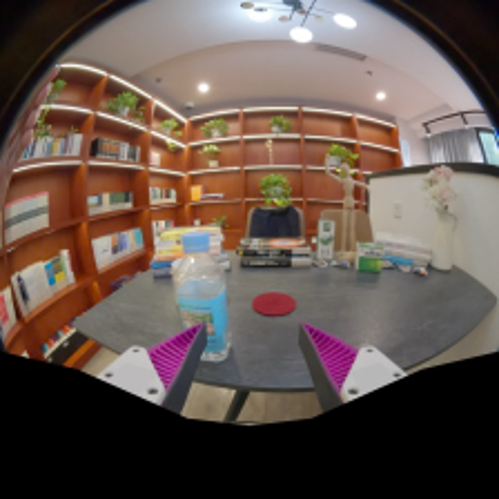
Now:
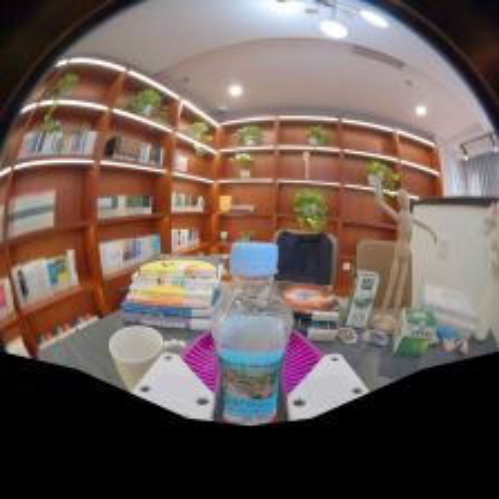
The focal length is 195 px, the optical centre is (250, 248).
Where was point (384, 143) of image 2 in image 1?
[343, 127]
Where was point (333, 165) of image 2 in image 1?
[294, 150]
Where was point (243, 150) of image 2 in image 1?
[211, 142]
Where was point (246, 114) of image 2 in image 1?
[212, 109]
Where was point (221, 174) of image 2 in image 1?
[191, 166]
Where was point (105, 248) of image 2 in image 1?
[97, 243]
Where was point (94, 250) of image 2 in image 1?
[88, 246]
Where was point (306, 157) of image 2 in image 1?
[269, 144]
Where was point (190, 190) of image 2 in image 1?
[163, 183]
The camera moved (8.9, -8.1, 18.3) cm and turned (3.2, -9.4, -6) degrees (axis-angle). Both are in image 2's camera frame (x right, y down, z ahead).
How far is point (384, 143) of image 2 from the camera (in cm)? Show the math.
Same point in image 1: (343, 127)
Lens distortion: too large to triangulate
Depth by eye ≈ 175.4 cm
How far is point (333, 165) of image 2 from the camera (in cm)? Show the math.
Same point in image 1: (294, 150)
Lens distortion: too large to triangulate
Depth by eye ≈ 205.5 cm
